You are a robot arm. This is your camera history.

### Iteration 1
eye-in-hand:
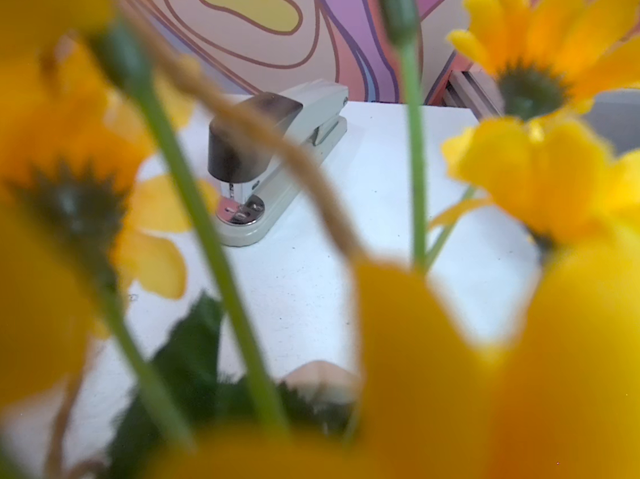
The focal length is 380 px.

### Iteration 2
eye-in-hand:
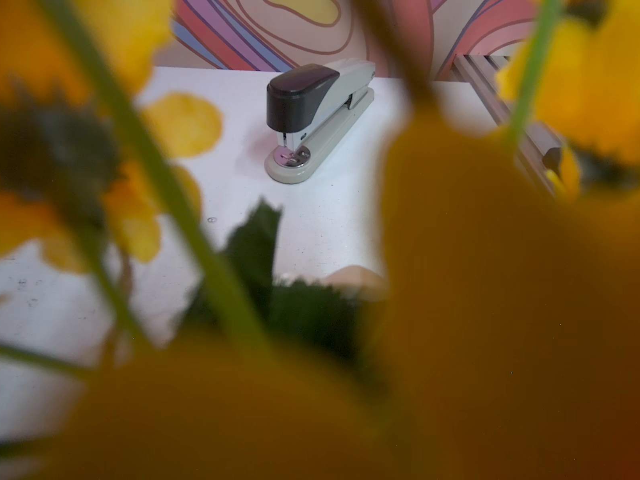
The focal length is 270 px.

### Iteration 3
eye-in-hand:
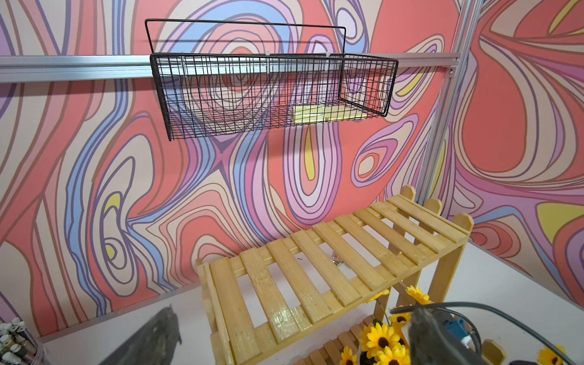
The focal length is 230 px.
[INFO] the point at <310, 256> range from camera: 9.4 in
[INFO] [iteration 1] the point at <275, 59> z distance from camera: 15.5 in
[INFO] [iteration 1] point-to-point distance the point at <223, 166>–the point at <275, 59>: 9.6 in
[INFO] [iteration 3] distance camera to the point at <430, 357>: 3.1 in
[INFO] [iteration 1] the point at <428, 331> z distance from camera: 1.5 in
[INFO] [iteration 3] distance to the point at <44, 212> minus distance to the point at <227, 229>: -7.1 in
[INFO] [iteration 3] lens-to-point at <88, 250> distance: 17.8 in
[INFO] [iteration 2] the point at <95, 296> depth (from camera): 5.9 in
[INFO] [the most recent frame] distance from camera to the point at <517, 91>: 23.2 in
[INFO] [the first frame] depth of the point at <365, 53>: 15.8 in
